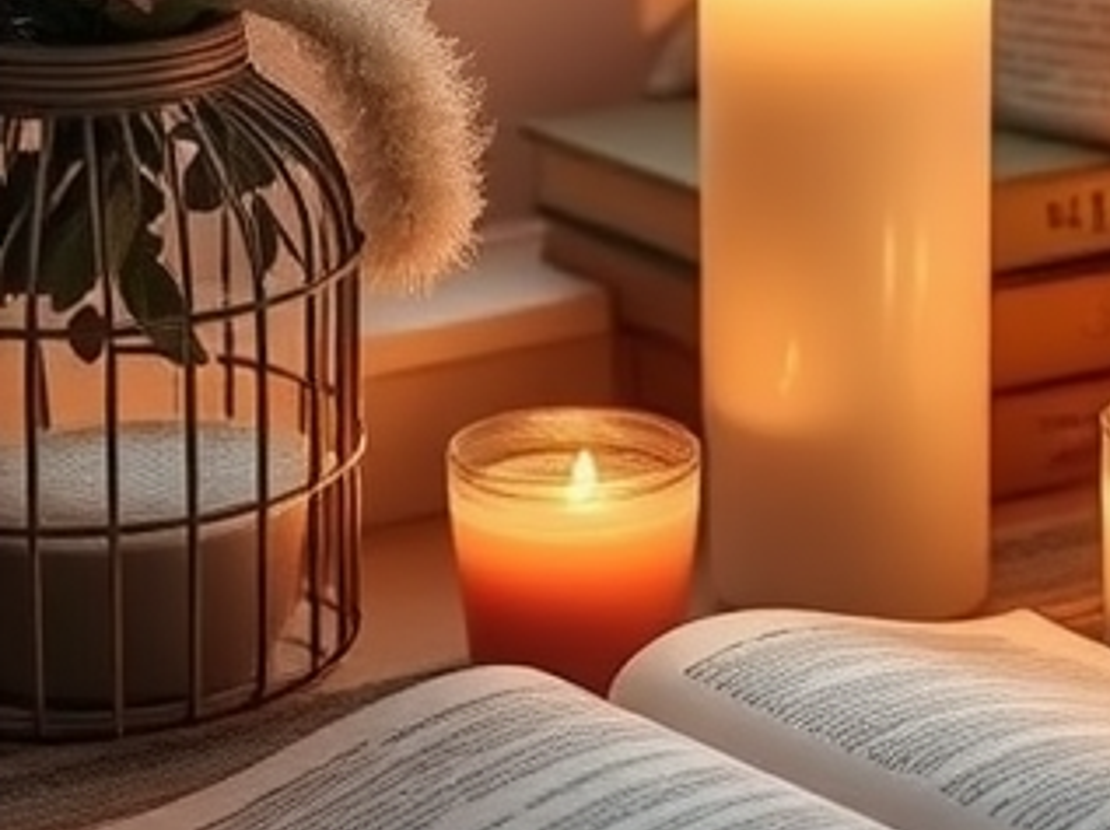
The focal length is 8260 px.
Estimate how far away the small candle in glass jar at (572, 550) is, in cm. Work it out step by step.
Edge pixels: (594, 407), (594, 693)
True size ≈ 6.8 cm
Size in pixels = 693 - 407 = 286 px
Distance from the camera = focal length · true size / size in pixels = 8260 · 6.8 / 286 = 196.4 cm
